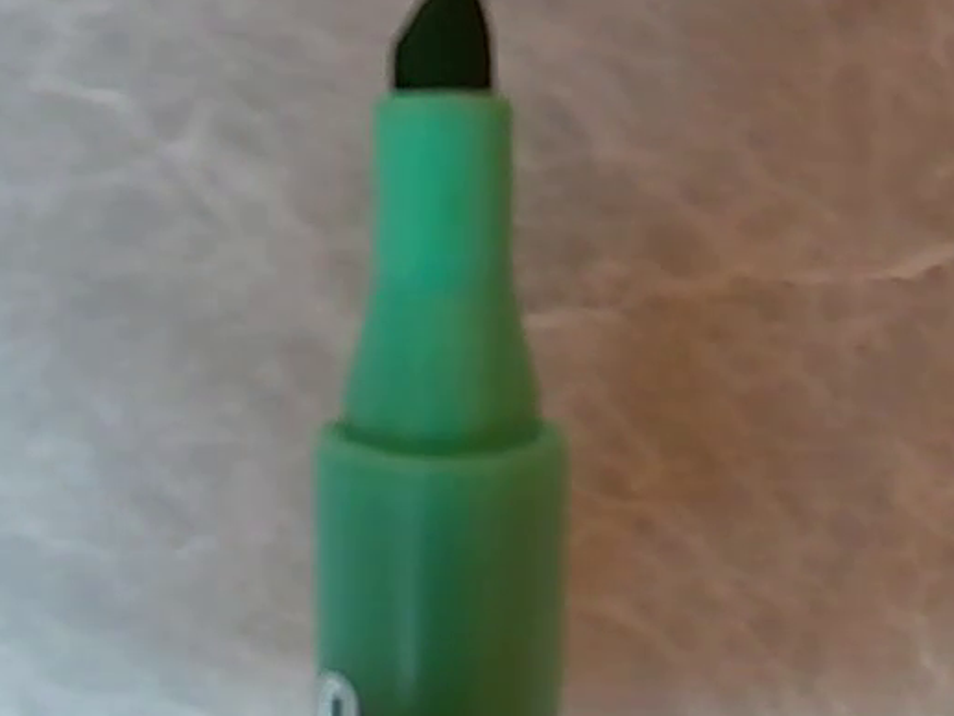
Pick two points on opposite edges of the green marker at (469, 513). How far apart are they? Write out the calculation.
True size ≈ 1.3 cm
Endpoints: (318, 513), (563, 513)
Size in pixels = 563 - 318 = 245 px
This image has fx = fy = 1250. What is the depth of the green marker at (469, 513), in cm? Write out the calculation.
Depth = focal length * true size / size in pixels = 1250 * 1.3 / 245 = 6.6 cm
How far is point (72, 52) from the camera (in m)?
0.13
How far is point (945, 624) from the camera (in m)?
0.13
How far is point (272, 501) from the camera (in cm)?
12.8
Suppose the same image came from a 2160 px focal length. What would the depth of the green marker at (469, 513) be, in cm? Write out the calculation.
Depth = focal length * true size / size in pixels = 2160 * 1.3 / 245 = 11.5 cm
